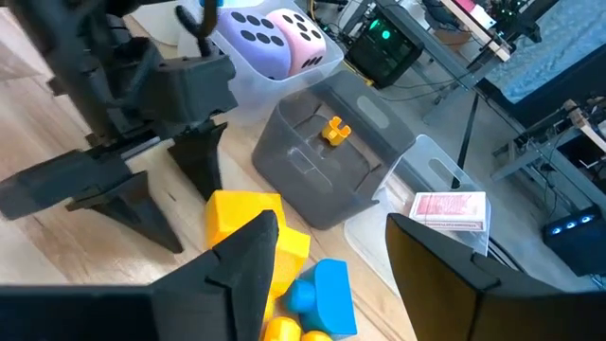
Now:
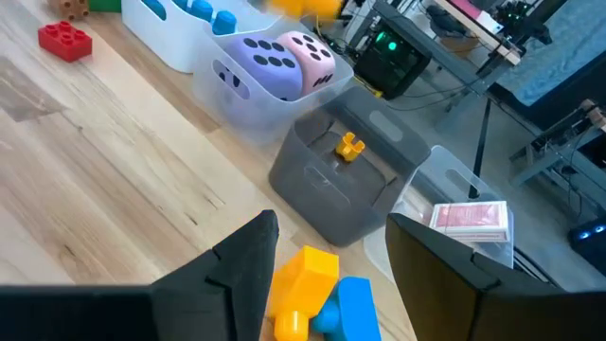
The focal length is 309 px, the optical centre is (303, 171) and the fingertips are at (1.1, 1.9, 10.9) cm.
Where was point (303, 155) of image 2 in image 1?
[288, 137]
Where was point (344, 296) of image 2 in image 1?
[320, 277]
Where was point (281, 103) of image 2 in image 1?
[268, 82]
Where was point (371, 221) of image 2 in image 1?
[352, 205]
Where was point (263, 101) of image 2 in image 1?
[249, 79]
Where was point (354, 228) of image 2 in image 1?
[335, 212]
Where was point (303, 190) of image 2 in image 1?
[286, 172]
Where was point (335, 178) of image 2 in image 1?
[319, 162]
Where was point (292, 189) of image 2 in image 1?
[274, 171]
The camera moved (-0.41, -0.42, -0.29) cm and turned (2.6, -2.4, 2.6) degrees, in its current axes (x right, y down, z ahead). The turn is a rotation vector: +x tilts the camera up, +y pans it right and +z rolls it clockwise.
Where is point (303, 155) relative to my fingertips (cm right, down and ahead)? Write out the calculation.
In image 1: (288, 137)
Lens distortion: small
With the camera's turn undone = (288, 137) rotated by (-2.6, 2.4, -2.6) degrees = (300, 152)
Shift in x = 300 - 303 = -3 px, too small to triangulate
Estimated depth ≈ 29.7 cm
Right of the camera = (x - centre x) · depth / focal length = (303 - 303) · 29.7 / 309 = 0.0 cm
Down from the camera = (y - centre y) · depth / focal length = (155 - 171) · 29.7 / 309 = -1.5 cm
Offset = (right, down, depth) - fingertips = (0.0, -1.5, 29.7) - (1.1, 1.9, 10.9) = (-1.1, -3.4, 18.8) cm
Would closing now pinch that exact spot? no
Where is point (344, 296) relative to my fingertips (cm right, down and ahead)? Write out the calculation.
In image 1: (320, 277)
Lens distortion: small
With the camera's turn undone = (320, 277) rotated by (-2.6, 2.4, -2.6) degrees = (339, 292)
Shift in x = 339 - 344 = -5 px, too small to triangulate
Estimated depth ≈ 26.8 cm
Right of the camera = (x - centre x) · depth / focal length = (344 - 303) · 26.8 / 309 = 3.6 cm
Down from the camera = (y - centre y) · depth / focal length = (296 - 171) · 26.8 / 309 = 10.8 cm
Offset = (right, down, depth) - fingertips = (3.6, 10.8, 26.8) - (1.1, 1.9, 10.9) = (2.5, 8.9, 15.9) cm
Would closing now pinch that exact spot? no
